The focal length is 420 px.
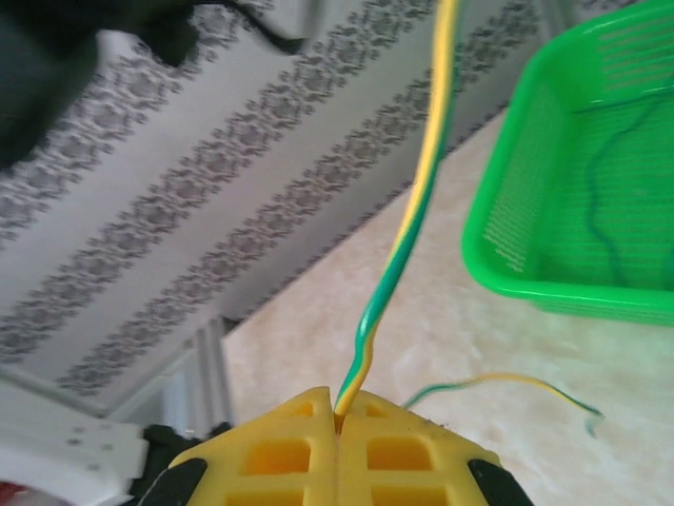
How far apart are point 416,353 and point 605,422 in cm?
18.4

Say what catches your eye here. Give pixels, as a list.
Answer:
- dark green cable [595, 201]

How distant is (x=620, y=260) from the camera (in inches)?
15.27

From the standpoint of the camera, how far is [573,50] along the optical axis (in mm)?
485

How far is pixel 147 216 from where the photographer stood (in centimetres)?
59.7

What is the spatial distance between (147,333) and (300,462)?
70.8cm

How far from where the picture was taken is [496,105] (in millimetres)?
691

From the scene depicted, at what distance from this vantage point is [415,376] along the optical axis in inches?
17.34

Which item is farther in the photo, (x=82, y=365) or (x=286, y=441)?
(x=82, y=365)

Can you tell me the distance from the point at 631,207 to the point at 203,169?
20.60 inches

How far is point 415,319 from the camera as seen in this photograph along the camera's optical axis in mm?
485

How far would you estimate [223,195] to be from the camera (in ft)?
2.03

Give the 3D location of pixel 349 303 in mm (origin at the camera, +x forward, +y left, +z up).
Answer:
(565, -16, -62)

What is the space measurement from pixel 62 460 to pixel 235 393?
264 millimetres

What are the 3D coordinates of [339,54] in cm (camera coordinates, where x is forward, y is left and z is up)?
(57.0, -0.3, 28.1)

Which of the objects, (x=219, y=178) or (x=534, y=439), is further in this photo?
(x=219, y=178)

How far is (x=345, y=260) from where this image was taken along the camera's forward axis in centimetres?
62.3

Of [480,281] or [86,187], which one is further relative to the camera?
[86,187]
